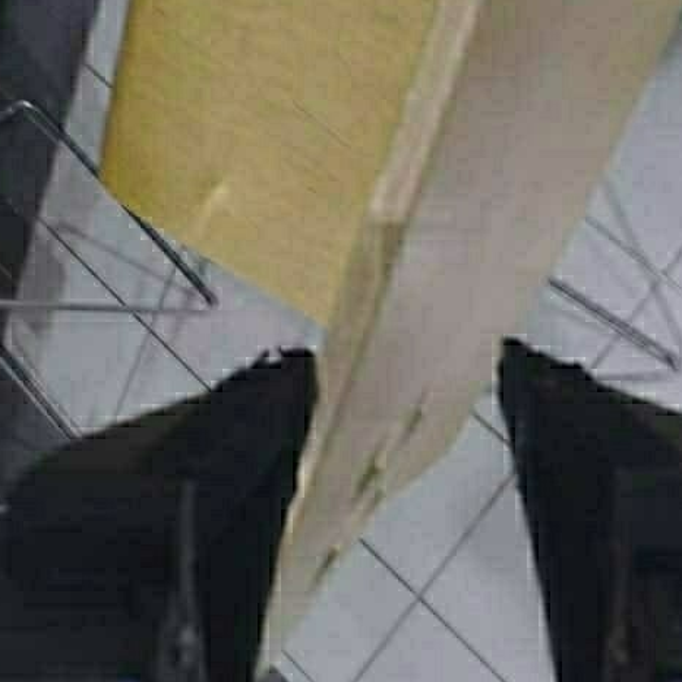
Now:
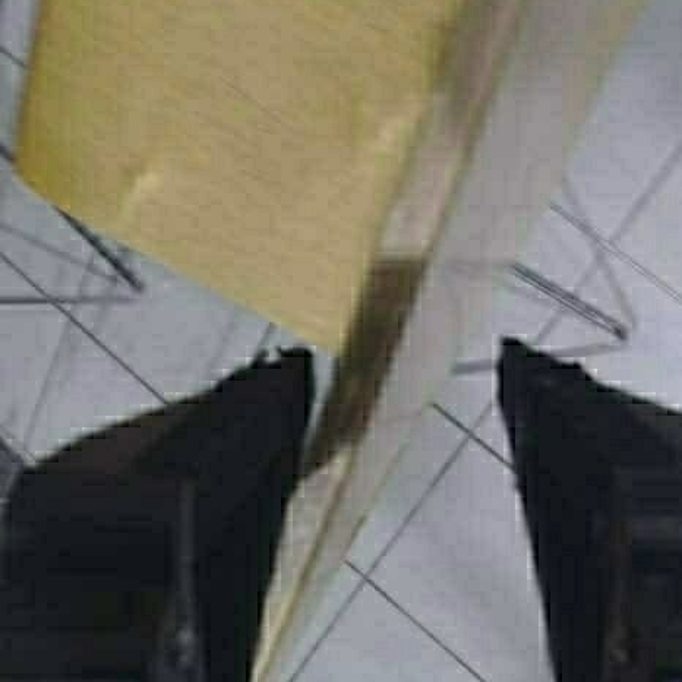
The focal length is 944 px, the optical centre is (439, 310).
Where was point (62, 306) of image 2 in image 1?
[141, 317]
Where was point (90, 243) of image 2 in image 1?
[168, 257]
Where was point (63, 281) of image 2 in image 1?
[144, 294]
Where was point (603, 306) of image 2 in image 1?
[657, 336]
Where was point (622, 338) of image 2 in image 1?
[674, 368]
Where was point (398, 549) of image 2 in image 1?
[448, 569]
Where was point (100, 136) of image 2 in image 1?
[177, 151]
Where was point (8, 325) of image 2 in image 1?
[89, 333]
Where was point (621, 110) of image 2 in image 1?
[679, 144]
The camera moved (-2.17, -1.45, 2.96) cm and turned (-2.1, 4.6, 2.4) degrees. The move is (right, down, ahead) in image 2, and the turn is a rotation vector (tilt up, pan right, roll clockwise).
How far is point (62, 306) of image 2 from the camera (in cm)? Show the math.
Same point in image 1: (141, 317)
Lens distortion: small
Without the rotation = (141, 317) rotated by (2.1, -4.6, -2.4) degrees = (55, 297)
Disparity in y = 297 − 306 = -9 px, too small to triangulate
Estimated depth ≈ 134.5 cm
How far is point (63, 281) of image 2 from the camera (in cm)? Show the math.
Same point in image 1: (144, 294)
Lens distortion: small
Without the rotation = (144, 294) rotated by (2.1, -4.6, -2.4) degrees = (57, 273)
Disparity in y = 273 − 281 = -8 px, too small to triangulate
Estimated depth ≈ 130.6 cm
